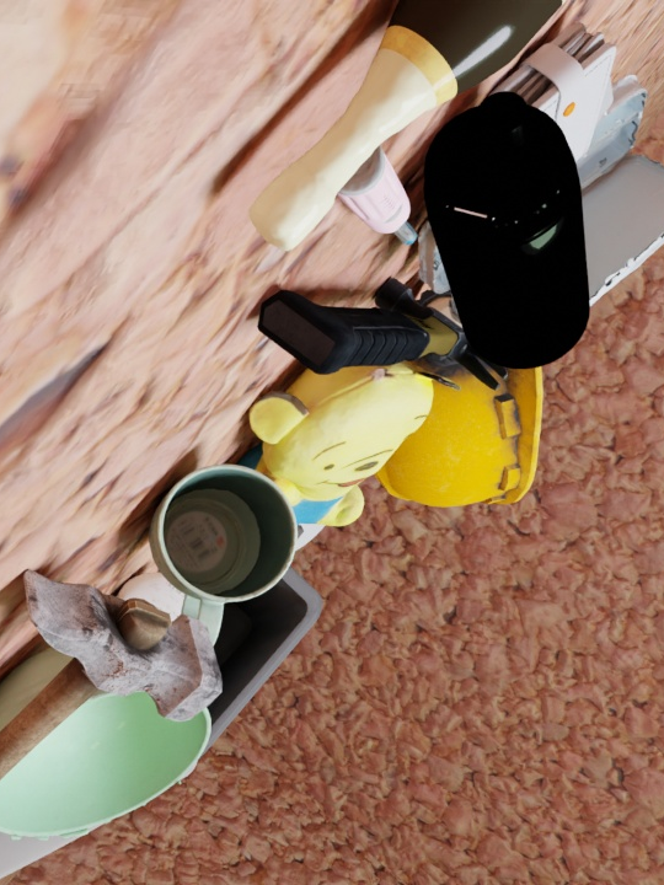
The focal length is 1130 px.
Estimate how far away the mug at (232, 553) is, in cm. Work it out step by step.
Edge pixels: (168, 582), (273, 482)
True size parallel to the image plane: about 9.1 cm
Apparent size = sqrt((273 - 168)^2 + (582 - 482)^2) = 145 px
Depth = focal length * true size / apparent size = 1130 * 9.1 / 145 = 70.9 cm
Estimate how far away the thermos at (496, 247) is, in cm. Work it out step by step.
Edge pixels: (485, 97), (552, 363)
True size parallel to the image plane: about 16.2 cm
Apparent size = sqrt((552 - 485)^2 + (363 - 97)^2) = 274 px
Depth = focal length * true size / apparent size = 1130 * 16.2 / 274 = 66.8 cm
